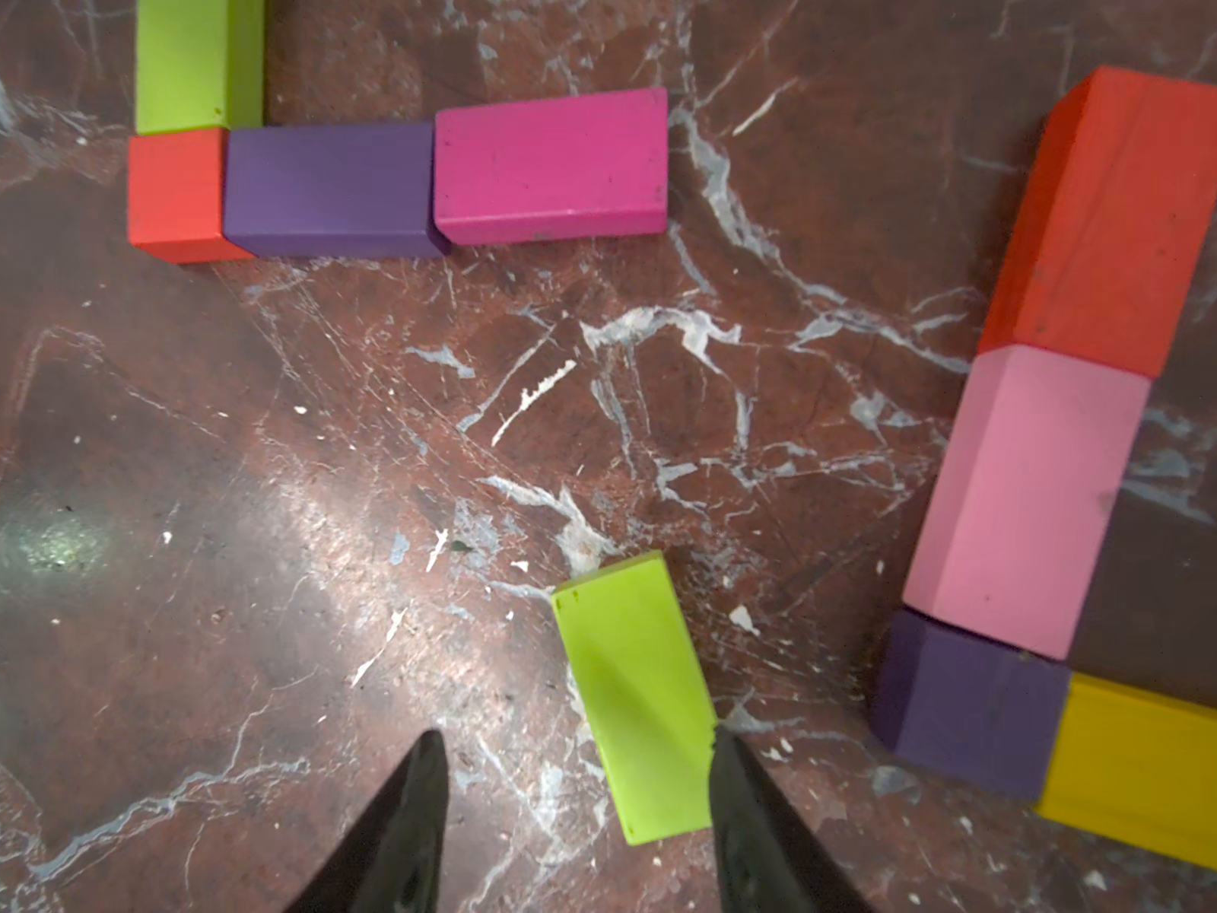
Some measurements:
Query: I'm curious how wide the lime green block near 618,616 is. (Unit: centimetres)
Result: 3.0cm.
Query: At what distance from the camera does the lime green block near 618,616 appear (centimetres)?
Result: 12.6cm.
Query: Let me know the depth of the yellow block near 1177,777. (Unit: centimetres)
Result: 11.1cm.
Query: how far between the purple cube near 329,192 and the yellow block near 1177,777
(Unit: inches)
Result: 9.4in.
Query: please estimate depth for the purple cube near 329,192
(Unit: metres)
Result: 0.139m.
